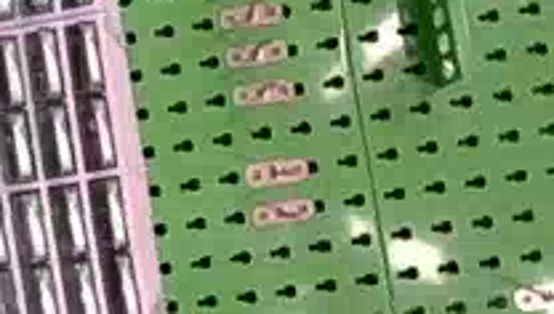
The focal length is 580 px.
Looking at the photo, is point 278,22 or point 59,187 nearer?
point 59,187

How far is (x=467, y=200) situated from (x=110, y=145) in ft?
1.46

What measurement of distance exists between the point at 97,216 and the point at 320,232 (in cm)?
29.3

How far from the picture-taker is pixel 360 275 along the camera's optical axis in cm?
74.0

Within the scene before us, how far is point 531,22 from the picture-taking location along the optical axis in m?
0.77

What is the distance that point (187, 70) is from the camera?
0.73 meters

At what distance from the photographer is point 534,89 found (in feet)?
2.52

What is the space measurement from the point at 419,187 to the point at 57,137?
0.44m

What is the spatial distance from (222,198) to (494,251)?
0.34m

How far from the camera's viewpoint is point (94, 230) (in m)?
0.56

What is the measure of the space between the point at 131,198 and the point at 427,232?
0.37 metres

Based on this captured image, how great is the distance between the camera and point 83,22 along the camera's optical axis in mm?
563

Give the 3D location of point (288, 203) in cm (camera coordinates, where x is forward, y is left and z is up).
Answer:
(73.4, -1.2, -5.8)

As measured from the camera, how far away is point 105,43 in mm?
566

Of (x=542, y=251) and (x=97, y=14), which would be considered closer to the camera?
(x=97, y=14)

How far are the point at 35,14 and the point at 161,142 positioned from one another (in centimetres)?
22.9

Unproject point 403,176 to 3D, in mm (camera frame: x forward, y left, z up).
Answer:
(748, -151, -25)

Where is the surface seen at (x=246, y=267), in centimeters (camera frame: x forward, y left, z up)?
(72.7, 4.1, -13.9)

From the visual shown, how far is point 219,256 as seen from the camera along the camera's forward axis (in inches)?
28.54

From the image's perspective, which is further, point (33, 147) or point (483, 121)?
point (483, 121)

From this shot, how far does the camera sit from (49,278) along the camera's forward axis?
554 millimetres
